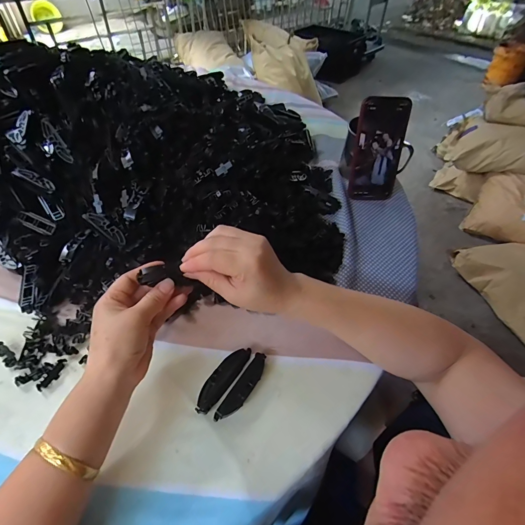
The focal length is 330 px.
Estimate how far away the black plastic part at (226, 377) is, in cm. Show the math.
Edge pixels: (249, 348), (197, 412)
Physical size across the line of sight ≈ 8.8 cm
Apparent size = sqrt((249 - 197)^2 + (412 - 348)^2) = 82 px
Depth = focal length * physical size / apparent size = 330 * 8.8 / 82 = 35.4 cm
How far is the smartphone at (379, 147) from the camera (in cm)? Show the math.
Edge pixels: (394, 96), (370, 199)
Physical size across the line of sight ≈ 16.9 cm
Apparent size = sqrt((394 - 370)^2 + (199 - 96)^2) = 106 px
Depth = focal length * physical size / apparent size = 330 * 16.9 / 106 = 52.6 cm
